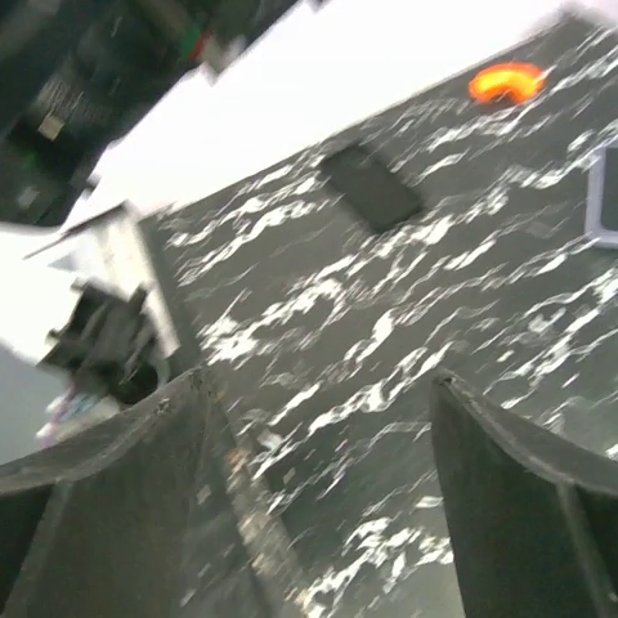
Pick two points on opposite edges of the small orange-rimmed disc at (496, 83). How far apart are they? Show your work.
True size ≈ 9.4 cm
Opposite edges: (470, 83), (542, 83)
Size in the image = 542 - 470 = 72 px
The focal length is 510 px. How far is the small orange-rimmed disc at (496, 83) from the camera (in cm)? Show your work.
Distance = focal length * true size / size in the image = 510 * 9.4 / 72 = 66.6 cm
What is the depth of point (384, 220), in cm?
59.8
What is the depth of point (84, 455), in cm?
8.4
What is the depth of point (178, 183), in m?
0.713
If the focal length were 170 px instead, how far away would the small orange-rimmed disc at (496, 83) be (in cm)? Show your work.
Distance = focal length * true size / size in the image = 170 * 9.4 / 72 = 22.2 cm
